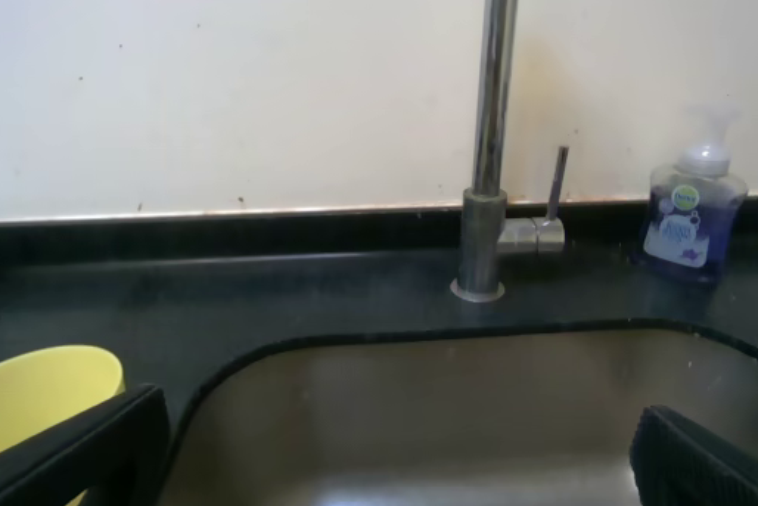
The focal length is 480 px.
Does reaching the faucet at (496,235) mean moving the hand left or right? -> Right.
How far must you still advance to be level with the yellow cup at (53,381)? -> About 107 millimeters.
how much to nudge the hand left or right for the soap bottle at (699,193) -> Right by 269 millimeters.
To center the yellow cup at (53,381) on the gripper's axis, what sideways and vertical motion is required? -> Left by 175 millimeters, down by 93 millimeters.
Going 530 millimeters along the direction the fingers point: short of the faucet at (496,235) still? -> No.
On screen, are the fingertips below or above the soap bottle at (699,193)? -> Below.
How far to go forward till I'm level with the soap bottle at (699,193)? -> About 350 millimeters.
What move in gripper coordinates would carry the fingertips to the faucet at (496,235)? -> Right by 74 millimeters, down by 102 millimeters, forward by 294 millimeters.
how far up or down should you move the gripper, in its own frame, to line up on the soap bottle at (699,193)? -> Down by 86 millimeters.
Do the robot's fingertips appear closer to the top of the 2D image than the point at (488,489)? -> Yes.
